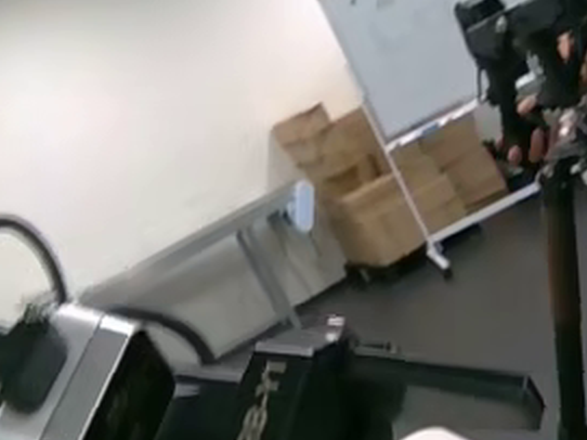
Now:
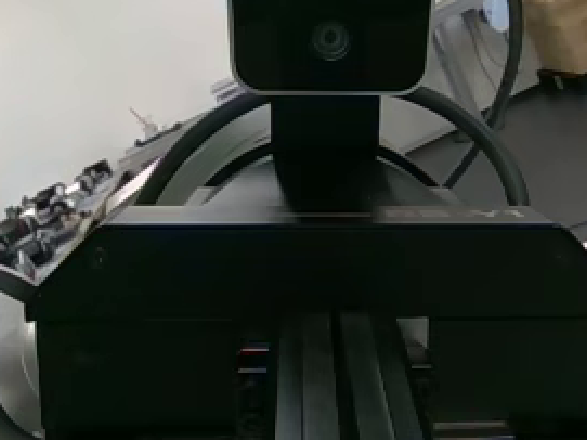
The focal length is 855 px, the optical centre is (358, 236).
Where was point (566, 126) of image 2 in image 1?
[376, 316]
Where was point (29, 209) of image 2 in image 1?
out of view
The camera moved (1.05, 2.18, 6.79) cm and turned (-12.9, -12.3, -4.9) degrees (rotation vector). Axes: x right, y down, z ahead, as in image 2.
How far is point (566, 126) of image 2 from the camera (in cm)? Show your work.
Match in image 1: (376, 316)
Lens distortion: small
With the camera's turn undone = (376, 316) rotated by (12.9, 12.3, 4.9) degrees = (566, 131)
Disparity in y = 131 - 126 = 5 px, too small to triangulate
Estimated depth ~ 452.0 cm
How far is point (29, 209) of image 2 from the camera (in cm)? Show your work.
Match in image 1: out of view, so can't triangulate
Estimated depth ~ 372.7 cm
